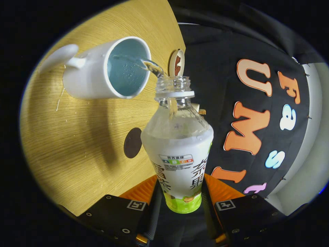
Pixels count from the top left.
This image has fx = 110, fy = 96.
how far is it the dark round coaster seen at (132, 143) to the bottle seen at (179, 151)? ~306 mm
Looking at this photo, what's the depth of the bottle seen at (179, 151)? I'd estimate 72 mm.
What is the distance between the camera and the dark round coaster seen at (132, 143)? Depth: 352 mm.
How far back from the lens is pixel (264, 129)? Depth: 547 mm.
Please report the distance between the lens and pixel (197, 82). Somewhere near 666 mm.
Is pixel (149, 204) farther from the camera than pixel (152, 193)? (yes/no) No
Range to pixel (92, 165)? About 188 mm from the camera.
